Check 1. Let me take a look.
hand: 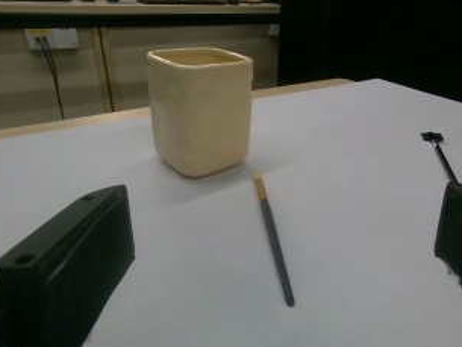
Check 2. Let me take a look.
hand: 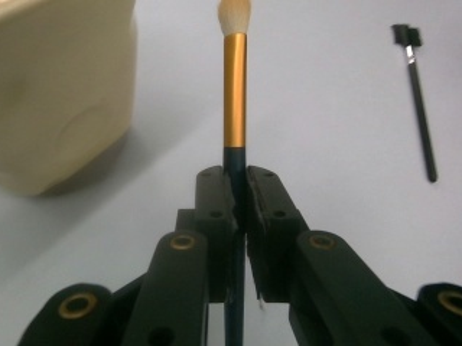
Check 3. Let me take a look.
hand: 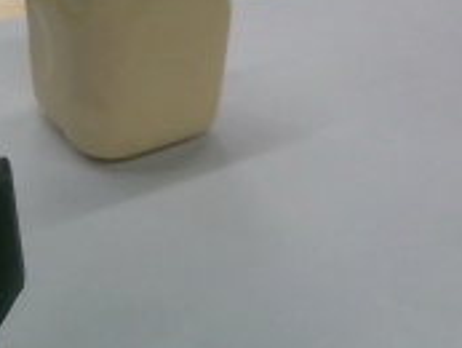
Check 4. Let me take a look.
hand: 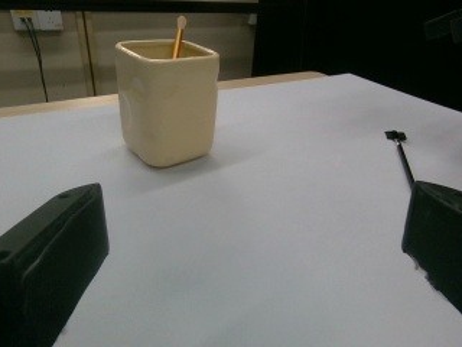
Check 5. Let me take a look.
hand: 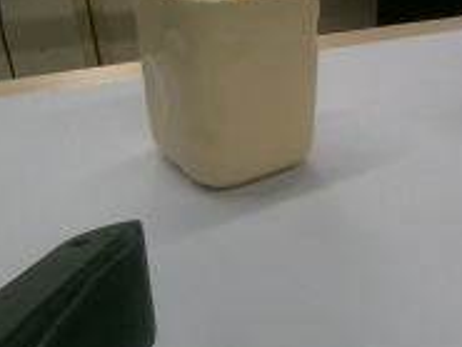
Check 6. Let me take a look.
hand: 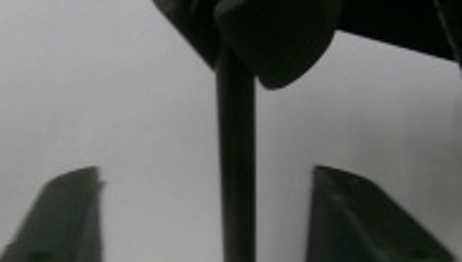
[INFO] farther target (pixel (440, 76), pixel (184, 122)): Pixel (440, 76)
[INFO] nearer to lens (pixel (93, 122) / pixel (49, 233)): Pixel (49, 233)
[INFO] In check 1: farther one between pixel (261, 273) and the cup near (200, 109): The cup near (200, 109)
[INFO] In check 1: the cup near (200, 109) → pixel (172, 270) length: 138 millimeters
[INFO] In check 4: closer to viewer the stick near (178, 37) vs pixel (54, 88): The stick near (178, 37)
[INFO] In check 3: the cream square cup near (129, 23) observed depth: 244 millimeters
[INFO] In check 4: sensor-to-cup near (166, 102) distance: 280 millimeters
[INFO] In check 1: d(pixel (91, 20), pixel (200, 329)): 1038 millimeters
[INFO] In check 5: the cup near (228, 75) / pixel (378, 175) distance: 116 millimeters
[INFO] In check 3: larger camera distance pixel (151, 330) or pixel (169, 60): Pixel (169, 60)
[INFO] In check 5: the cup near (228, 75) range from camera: 285 millimeters
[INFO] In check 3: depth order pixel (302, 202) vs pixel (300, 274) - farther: Pixel (302, 202)
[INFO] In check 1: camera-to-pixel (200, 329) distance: 188 millimeters
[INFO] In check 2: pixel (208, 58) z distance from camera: 228 millimeters
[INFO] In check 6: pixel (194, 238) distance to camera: 250 millimeters
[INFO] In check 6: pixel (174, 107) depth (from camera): 337 millimeters
